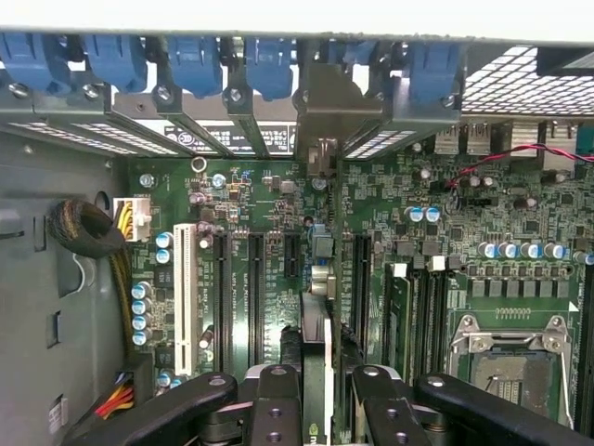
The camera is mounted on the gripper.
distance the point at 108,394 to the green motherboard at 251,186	13.3 cm.
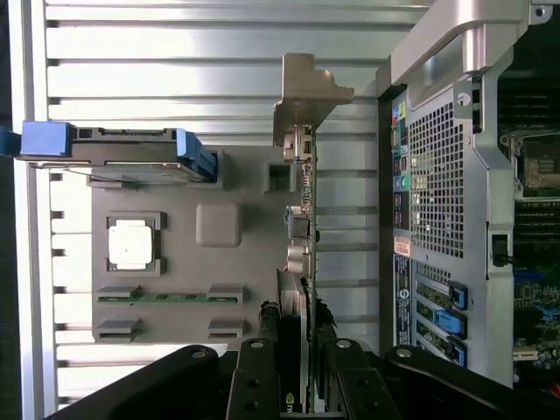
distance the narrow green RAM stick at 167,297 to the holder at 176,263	3.6 cm.
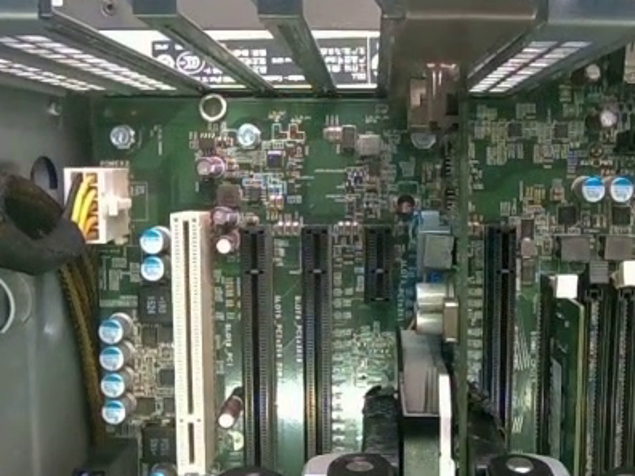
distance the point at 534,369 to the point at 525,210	5.5 cm.
